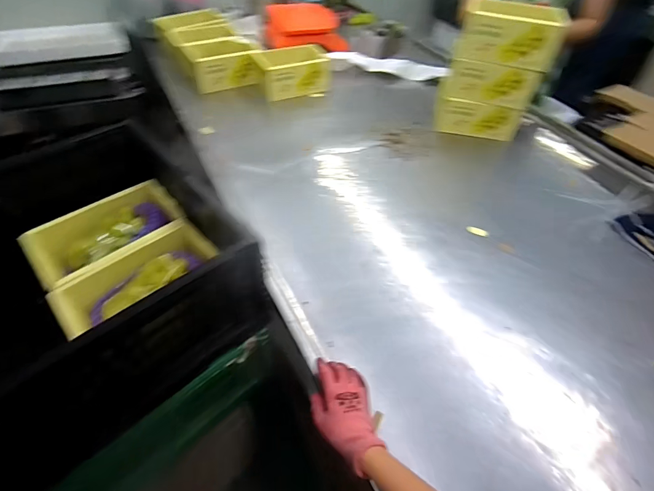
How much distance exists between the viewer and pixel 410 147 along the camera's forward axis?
1.080 m

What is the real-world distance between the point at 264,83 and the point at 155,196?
724mm

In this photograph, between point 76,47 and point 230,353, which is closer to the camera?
point 230,353

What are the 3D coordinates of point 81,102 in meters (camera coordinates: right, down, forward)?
(-0.985, -0.573, 1.430)

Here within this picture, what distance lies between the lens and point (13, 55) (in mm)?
1315

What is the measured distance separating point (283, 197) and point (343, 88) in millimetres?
666

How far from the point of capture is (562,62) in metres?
1.421

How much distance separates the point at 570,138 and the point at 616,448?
3.187ft

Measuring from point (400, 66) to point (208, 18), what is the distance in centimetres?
72.3

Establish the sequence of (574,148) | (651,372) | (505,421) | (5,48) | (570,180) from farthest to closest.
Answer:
1. (5,48)
2. (574,148)
3. (570,180)
4. (651,372)
5. (505,421)

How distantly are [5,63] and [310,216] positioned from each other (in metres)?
1.326

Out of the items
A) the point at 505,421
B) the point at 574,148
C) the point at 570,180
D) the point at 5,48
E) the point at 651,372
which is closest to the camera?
the point at 505,421

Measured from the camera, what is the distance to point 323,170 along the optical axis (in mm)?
1009

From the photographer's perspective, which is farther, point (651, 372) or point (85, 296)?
point (651, 372)

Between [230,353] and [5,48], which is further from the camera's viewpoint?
[5,48]

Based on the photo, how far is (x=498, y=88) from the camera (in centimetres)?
101.3

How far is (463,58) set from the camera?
1.045m

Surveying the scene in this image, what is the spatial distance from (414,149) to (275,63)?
573mm

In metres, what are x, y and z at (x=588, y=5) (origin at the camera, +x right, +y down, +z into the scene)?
(0.971, -0.889, 1.324)

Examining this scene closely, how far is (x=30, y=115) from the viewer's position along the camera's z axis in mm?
1340

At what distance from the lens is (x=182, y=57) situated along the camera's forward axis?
1.168m

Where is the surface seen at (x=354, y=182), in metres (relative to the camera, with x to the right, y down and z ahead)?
(0.077, -0.178, 1.008)

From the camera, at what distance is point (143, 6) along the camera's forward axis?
142.4 cm
